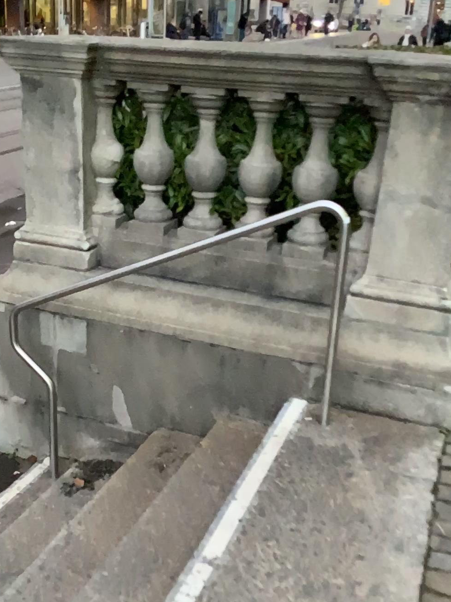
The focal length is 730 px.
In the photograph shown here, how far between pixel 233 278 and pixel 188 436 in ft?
2.54

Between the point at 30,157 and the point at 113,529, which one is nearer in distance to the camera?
the point at 113,529

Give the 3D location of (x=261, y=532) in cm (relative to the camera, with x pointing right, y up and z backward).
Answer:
(11, -74, -232)

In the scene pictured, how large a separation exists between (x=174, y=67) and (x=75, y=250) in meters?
1.00

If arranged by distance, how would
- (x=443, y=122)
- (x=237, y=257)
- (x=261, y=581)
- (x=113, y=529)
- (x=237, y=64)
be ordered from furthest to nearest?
(x=237, y=257), (x=237, y=64), (x=443, y=122), (x=113, y=529), (x=261, y=581)

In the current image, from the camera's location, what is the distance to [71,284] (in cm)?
337

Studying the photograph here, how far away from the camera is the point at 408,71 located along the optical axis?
2866mm

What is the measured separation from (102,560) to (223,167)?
182 centimetres

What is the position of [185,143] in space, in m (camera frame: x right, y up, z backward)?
(-0.19, 0.75, -3.48)

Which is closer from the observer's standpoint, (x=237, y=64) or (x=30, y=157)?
(x=237, y=64)

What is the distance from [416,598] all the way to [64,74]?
259cm

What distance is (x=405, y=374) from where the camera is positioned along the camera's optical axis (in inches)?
121

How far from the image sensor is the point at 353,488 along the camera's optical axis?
8.43 ft

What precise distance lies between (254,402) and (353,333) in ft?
1.86

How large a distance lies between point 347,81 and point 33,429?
233cm

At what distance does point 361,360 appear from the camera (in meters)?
3.13

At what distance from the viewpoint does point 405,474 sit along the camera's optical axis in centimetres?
267

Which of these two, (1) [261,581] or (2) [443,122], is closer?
(1) [261,581]

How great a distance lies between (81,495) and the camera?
3.07 meters

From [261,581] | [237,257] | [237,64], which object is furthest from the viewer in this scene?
[237,257]

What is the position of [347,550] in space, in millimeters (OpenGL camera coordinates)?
(375, -769, -2259)

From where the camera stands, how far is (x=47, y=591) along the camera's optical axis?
240 cm

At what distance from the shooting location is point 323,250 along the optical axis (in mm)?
3311
